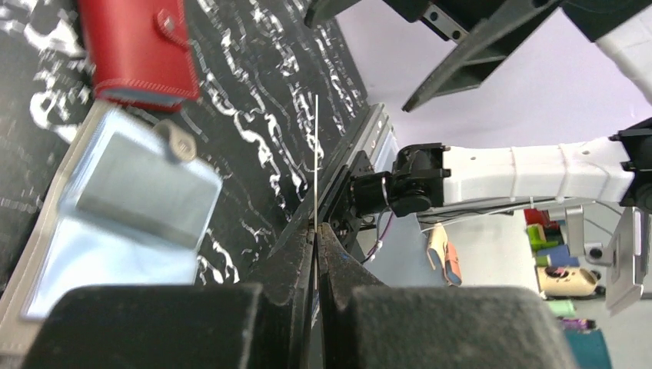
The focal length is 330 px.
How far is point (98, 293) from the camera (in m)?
0.033
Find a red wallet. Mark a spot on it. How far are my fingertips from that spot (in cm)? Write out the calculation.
Where the fingertips would meet: at (314, 227), depth ~ 14.9 cm
Red wallet: at (134, 30), depth ~ 22.7 cm
Forward = object depth - fingertip depth = 22.7 - 14.9 = 7.8 cm
Right of the fingertips ~ -12.5 cm
Down from the fingertips ~ -12.6 cm
Total distance = sqrt(forward**2 + right**2 + down**2) = sqrt(7.8**2 + (-12.5)**2 + (-12.6)**2) = 19.4 cm
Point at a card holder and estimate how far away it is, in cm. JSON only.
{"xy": [118, 234], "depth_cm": 20.6}
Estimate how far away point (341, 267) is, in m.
0.090
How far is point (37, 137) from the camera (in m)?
0.197
